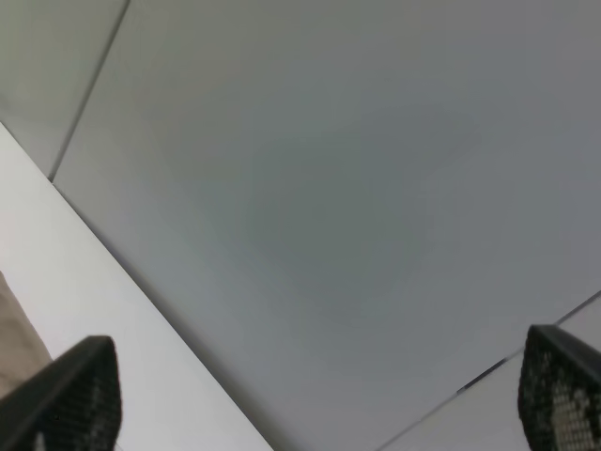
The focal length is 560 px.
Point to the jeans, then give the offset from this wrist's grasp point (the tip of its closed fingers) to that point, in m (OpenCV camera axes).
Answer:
[14,352], offset (-0.210, 0.058, 0.293)

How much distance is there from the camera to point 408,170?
37.3 cm

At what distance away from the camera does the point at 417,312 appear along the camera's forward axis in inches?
15.80

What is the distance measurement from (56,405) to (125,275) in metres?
0.47

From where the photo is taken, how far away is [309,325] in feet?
1.52

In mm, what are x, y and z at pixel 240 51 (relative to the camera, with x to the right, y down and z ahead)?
(-43, -132, 421)

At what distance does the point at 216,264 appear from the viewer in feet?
1.66

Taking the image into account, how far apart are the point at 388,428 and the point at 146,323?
0.23m

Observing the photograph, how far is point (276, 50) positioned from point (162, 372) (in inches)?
11.29

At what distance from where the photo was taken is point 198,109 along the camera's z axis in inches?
18.15

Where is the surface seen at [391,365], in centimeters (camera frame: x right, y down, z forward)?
(7.0, 10.3, 42.9)

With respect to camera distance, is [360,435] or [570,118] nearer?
[570,118]

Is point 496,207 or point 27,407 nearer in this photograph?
point 27,407

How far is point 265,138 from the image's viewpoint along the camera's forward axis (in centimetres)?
43.1

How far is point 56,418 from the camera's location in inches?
3.60

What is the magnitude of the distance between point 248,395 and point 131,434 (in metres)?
0.12

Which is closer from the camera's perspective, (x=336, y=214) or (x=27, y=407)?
(x=27, y=407)

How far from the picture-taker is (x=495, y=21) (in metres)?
0.32
